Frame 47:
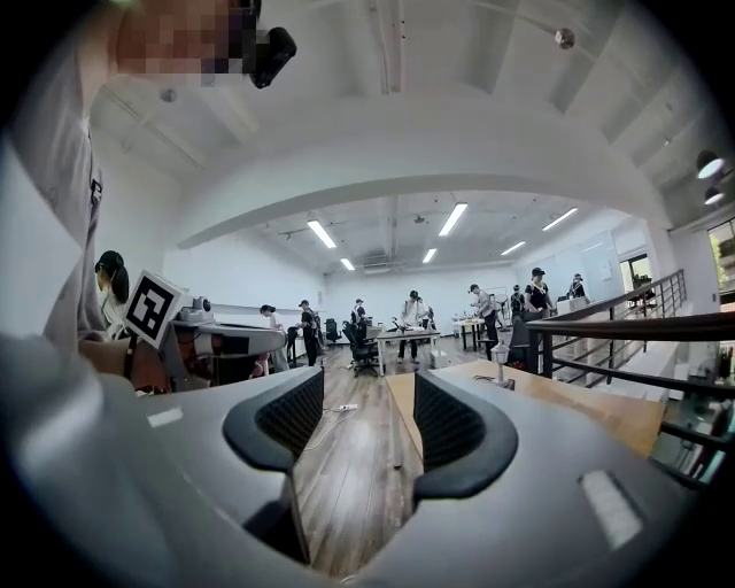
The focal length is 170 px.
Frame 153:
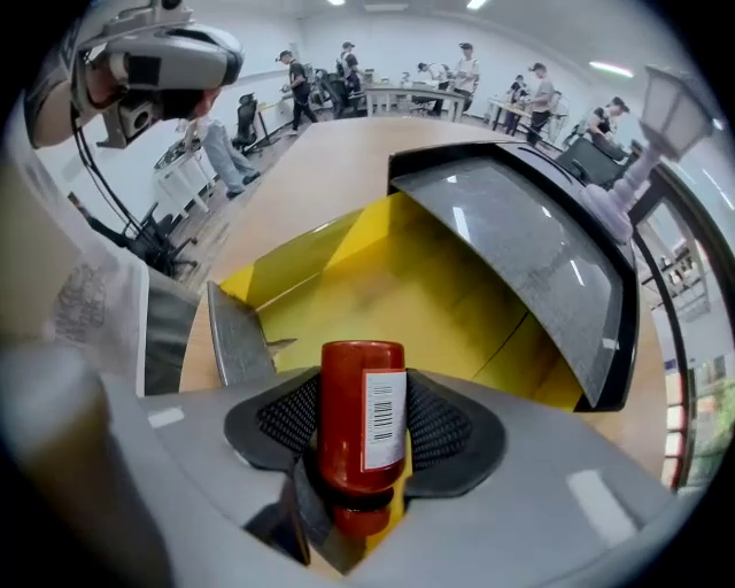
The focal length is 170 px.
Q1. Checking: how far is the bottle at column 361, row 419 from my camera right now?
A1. Looking through the camera, the bottle at column 361, row 419 is about 0.07 m away.

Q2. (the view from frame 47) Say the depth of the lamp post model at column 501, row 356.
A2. The range from the camera to the lamp post model at column 501, row 356 is 0.62 m.

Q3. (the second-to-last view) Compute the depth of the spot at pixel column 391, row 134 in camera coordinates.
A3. The distance between the lens and the spot at pixel column 391, row 134 is 1.26 m.

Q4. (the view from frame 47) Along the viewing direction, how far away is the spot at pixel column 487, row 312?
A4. From the lens, the spot at pixel column 487, row 312 is about 3.80 m away.

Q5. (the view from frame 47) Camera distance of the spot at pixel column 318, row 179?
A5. The depth of the spot at pixel column 318, row 179 is 1.28 m.

